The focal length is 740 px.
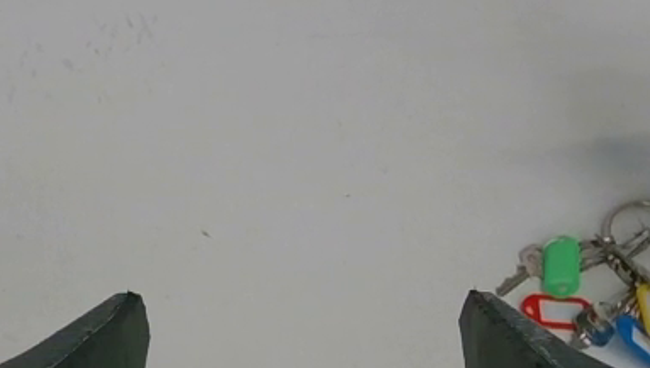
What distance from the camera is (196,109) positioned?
1.753ft

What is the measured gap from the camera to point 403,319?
17.70 inches

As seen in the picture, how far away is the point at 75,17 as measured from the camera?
57.7 cm

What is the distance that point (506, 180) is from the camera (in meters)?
0.53

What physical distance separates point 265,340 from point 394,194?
142 mm

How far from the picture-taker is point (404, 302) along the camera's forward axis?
457 mm

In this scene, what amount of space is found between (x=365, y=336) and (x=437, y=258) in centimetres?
7.6

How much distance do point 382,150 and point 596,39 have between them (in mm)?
241

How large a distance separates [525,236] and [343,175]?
13.0 cm

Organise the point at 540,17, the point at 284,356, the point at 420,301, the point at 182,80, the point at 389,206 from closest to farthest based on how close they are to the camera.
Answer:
the point at 284,356, the point at 420,301, the point at 389,206, the point at 182,80, the point at 540,17

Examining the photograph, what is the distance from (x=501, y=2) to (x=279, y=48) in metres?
0.21

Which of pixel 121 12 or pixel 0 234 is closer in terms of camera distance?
pixel 0 234

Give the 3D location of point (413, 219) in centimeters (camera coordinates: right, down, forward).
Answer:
(5.9, 2.4, 49.8)

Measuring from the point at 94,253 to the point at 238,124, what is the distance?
14.1cm

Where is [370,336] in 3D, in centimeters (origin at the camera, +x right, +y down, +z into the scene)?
(2.8, 9.2, 44.0)

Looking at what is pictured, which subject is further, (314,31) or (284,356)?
(314,31)

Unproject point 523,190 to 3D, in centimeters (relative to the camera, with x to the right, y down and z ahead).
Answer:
(14.1, 0.5, 52.6)

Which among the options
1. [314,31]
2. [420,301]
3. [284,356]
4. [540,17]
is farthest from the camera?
[540,17]

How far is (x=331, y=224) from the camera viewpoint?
48.7cm

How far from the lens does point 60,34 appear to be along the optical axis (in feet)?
1.85

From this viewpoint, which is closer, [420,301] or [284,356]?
[284,356]

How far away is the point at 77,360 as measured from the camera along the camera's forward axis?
10.3 cm

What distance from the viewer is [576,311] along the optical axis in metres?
0.47
